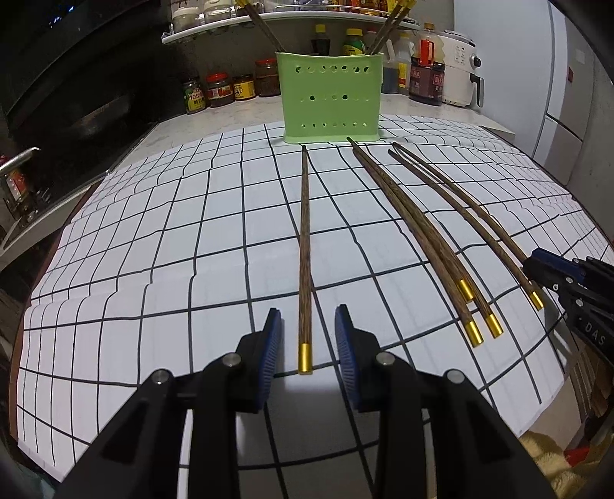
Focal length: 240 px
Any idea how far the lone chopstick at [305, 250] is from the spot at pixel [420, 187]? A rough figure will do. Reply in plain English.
Just about 15 cm.
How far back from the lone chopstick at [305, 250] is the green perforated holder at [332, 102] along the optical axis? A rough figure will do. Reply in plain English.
The green perforated holder at [332, 102] is 9 cm farther back.
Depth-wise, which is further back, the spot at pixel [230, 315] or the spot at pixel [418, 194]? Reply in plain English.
The spot at pixel [418, 194], by depth.
